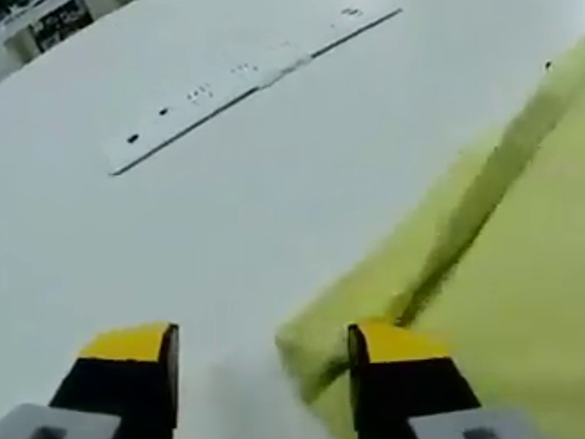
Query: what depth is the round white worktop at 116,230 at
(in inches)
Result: 8.1 in
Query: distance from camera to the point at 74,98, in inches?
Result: 14.5 in
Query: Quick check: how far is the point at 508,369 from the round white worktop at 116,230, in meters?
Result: 0.207 m
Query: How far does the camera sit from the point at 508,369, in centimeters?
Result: 10.9 cm
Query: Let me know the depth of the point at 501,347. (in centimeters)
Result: 11.4 cm
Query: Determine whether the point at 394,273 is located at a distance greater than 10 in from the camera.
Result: no
